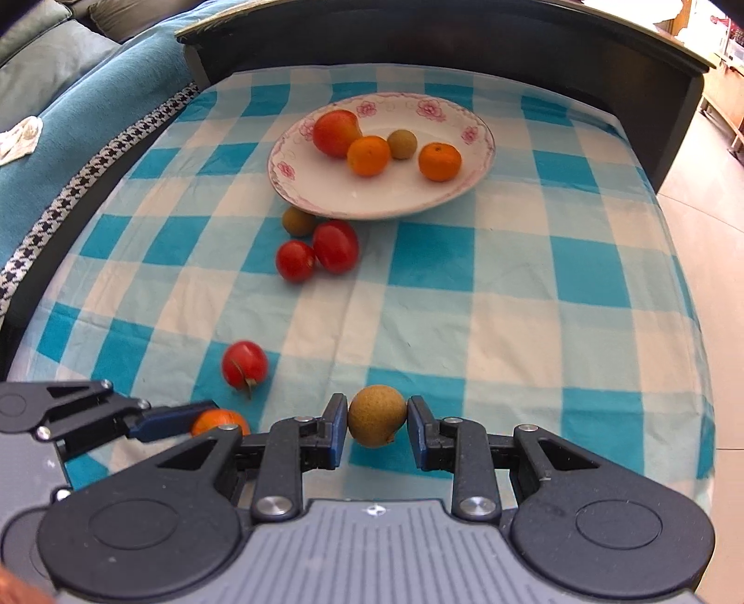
**Scanning the photo bottom row first and moving up, which gets encountered earlier, the brown-green fruit at (378, 410) or the oval red tomato at (334, 239)?**
the brown-green fruit

**For a time-of-flight sensor at the lens, would the oval red tomato at (334, 239) or the brown-green fruit at (378, 410) return its echo later? Answer the oval red tomato at (334, 239) or the brown-green fruit at (378, 410).**
the oval red tomato

